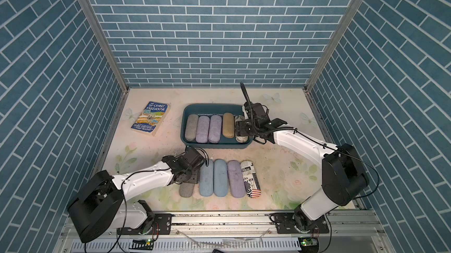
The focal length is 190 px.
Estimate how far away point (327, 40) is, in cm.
102.0
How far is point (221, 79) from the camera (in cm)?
123.1
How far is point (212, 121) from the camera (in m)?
1.02
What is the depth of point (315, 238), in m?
0.74
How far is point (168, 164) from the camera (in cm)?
61.3
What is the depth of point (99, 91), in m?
0.99
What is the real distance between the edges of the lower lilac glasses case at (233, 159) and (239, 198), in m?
0.16
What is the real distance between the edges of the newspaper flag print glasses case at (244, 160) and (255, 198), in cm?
15.9
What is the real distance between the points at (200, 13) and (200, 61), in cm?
28.3
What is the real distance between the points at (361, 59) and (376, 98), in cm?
19.2
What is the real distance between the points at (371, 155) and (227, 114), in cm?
65.5
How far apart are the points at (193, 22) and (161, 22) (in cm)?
15.6
